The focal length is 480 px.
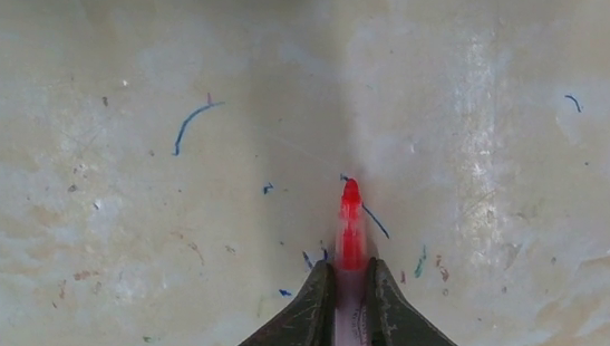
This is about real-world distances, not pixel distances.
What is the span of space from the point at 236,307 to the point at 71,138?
0.069 m

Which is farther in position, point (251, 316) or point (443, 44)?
point (251, 316)

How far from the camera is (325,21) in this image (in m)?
0.128

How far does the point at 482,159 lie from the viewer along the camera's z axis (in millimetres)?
135

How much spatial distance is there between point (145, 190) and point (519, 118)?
110 mm

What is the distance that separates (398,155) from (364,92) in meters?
0.021

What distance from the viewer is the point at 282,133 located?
5.46 inches

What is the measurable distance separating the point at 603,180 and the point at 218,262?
120 mm

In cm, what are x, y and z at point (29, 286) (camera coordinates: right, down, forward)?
(-8.6, 3.6, 16.1)

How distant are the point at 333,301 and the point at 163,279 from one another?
0.238ft

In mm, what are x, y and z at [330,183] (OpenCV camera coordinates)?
(8, 3, 142)

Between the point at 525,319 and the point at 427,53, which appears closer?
the point at 427,53

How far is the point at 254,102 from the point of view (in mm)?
137

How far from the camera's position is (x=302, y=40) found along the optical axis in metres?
0.130

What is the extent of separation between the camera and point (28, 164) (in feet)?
0.487

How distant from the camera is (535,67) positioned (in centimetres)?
12.6

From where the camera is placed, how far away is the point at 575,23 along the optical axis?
0.122m

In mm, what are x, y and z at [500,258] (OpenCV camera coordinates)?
(62, 27, 144)

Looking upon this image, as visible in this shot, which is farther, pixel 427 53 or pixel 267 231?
pixel 267 231

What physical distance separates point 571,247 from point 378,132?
72 mm

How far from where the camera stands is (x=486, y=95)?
130 mm
